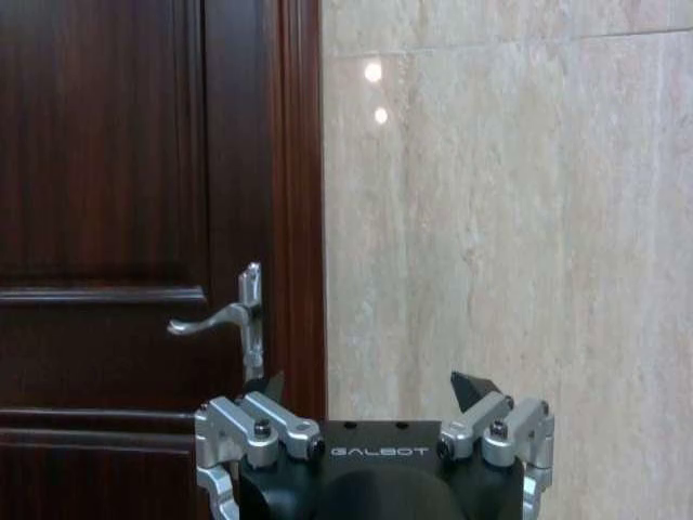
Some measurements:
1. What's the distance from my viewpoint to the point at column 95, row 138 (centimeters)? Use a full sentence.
Seen from the camera, the point at column 95, row 138 lies at a depth of 52.9 cm.
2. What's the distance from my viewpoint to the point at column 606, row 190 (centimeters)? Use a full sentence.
Seen from the camera, the point at column 606, row 190 lies at a depth of 35.9 cm.
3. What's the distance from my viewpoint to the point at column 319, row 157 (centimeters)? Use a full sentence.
Seen from the camera, the point at column 319, row 157 lies at a depth of 36.7 cm.
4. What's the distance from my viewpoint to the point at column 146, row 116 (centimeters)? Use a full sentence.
Seen from the camera, the point at column 146, row 116 lies at a depth of 51.7 cm.
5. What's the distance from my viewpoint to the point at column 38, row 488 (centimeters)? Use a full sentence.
Seen from the camera, the point at column 38, row 488 lies at a depth of 57.4 cm.
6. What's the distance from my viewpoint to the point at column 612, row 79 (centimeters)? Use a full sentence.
Seen from the camera, the point at column 612, row 79 lies at a depth of 35.3 cm.
